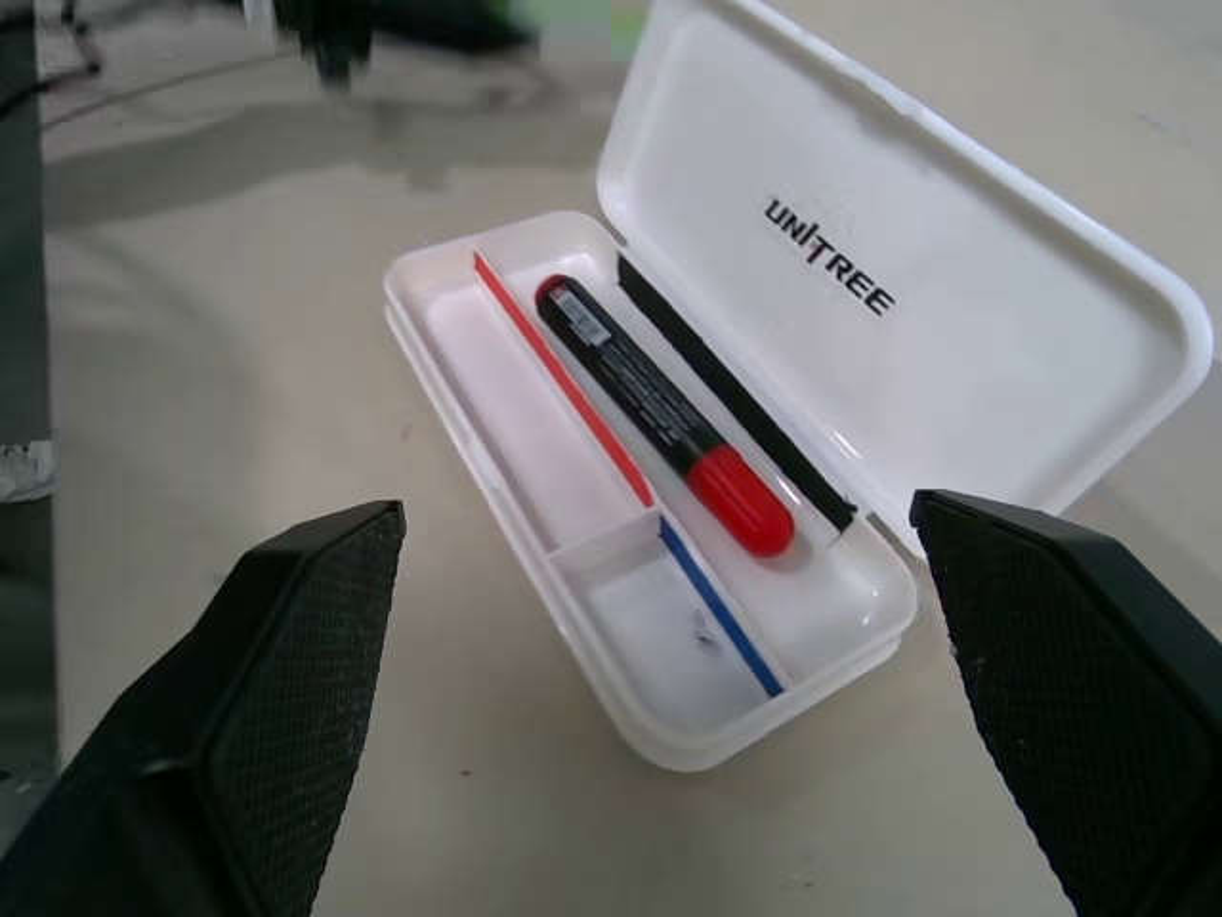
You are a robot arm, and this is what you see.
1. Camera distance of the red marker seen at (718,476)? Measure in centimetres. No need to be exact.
21 cm
